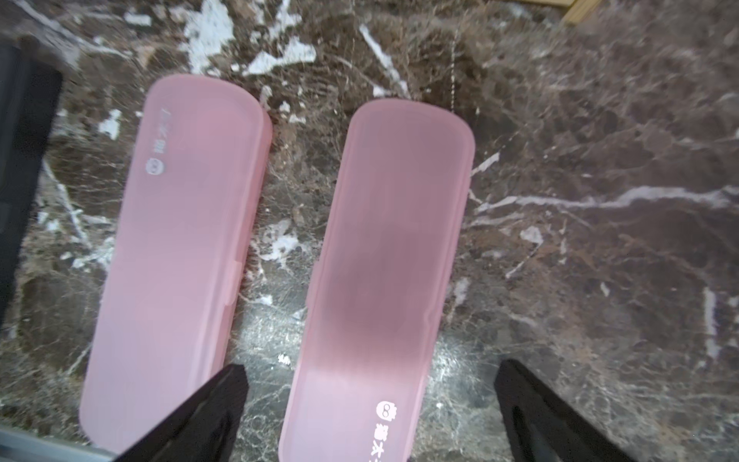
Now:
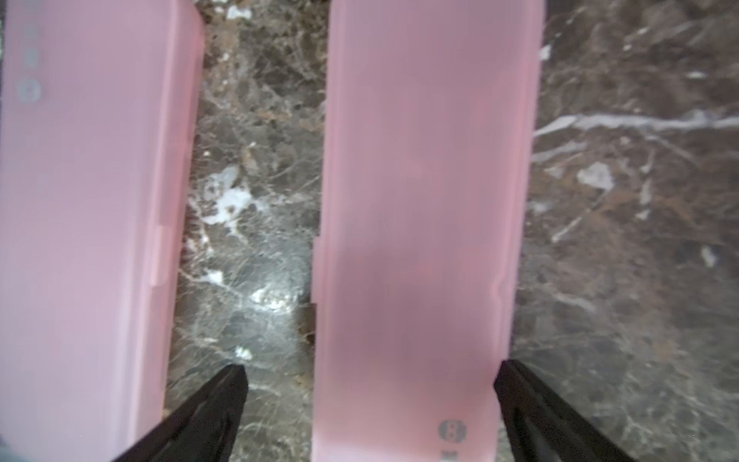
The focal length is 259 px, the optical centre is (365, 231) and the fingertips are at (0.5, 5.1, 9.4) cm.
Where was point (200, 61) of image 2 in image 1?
[268, 147]
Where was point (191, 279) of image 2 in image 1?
[248, 301]
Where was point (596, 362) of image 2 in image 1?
[539, 363]
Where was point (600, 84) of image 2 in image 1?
[530, 178]
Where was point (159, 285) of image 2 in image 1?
[229, 305]
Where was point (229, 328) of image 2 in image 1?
[274, 339]
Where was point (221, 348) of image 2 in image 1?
[266, 355]
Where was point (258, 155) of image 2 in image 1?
[305, 213]
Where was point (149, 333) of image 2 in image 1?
[217, 342]
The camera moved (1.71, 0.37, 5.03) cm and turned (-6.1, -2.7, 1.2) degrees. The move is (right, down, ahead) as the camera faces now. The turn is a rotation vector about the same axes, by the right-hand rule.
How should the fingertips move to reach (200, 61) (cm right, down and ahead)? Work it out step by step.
Match in image 1: (268, 147)
Lens distortion: small
Corrected for the turn = (268, 147) rotated by (6.1, 2.7, -1.2) degrees = (276, 119)
Disparity in x = 276 − 200 = 76 px
Pixels from centre = 276 − 365 = -89 px
Depth = (focal length × move right − pixels from centre × move ahead) ÷ disparity = (259 × 1.71 − (-89) × 5.03) ÷ 76 = (442.89 − (-447.67)) ÷ 76 = 890.56 ÷ 76 = 11.7 cm
Right of the camera ≈ -7.5 cm
Down from the camera ≈ -7.2 cm
From the fingertips = (right, down, depth) − fingertips = (-7.5, -7.2, 11.7) − (0.5, 5.1, 9.4) = (-8.0, -12.3, 2.3) cm
Between the fingers? no
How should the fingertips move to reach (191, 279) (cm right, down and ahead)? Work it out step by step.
Match in image 1: (248, 301)
Lens distortion: small
Corrected for the turn = (248, 301) rotated by (6.1, 2.7, -1.2) degrees = (266, 273)
Disparity in x = 266 − 191 = 75 px
Pixels from centre = 266 − 365 = -99 px
Depth = (focal length × move right − pixels from centre × move ahead) ÷ disparity = (259 × 1.71 − (-99) × 5.03) ÷ 75 = (442.89 − (-497.97)) ÷ 75 = 940.86 ÷ 75 = 12.5 cm
Right of the camera = (x − centre x) × depth ÷ focal length = (191 − 365) × 12.5 ÷ 259 = -8.4 cm
Down from the camera = (y − centre y) × depth ÷ focal length = (279 − 231) × 12.5 ÷ 259 = 2.3 cm
From the fingertips = (right, down, depth) − fingertips = (-8.4, 2.3, 12.5) − (0.5, 5.1, 9.4) = (-8.9, -2.8, 3.1) cm
Between the fingers? no
